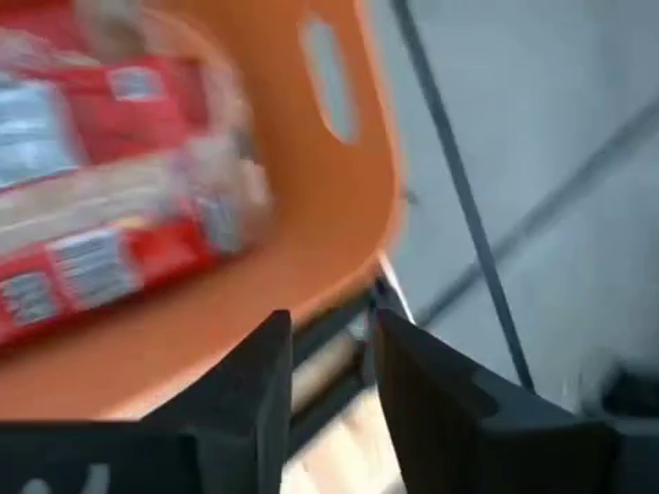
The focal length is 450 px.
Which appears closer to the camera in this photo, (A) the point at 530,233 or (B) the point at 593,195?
(A) the point at 530,233

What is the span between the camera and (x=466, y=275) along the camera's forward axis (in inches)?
74.25

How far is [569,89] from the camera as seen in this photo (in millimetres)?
2249

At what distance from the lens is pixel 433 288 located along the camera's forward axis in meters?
1.773

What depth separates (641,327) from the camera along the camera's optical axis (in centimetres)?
287.3

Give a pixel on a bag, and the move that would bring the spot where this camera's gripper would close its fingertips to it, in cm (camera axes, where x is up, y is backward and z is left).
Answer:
(39, 206), offset (4.0, -9.8, 14.5)

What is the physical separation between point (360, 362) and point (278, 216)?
15.4cm

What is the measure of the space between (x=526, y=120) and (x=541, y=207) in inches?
16.57

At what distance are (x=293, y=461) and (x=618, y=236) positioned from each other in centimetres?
283.8

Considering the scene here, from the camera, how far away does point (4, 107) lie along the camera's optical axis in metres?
0.197

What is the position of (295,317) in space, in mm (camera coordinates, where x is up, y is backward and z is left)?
(-33, -206, 16)

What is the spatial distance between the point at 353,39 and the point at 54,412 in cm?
21.3

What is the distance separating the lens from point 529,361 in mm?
2207

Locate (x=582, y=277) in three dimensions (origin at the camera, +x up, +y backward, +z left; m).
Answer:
(-0.164, -2.446, -1.330)

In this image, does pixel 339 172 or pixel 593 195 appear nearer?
pixel 339 172

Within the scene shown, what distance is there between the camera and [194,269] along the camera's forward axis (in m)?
0.257

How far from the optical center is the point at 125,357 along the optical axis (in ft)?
0.654

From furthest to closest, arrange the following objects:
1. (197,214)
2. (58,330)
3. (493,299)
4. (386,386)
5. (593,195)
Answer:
(593,195) > (493,299) > (197,214) > (58,330) > (386,386)
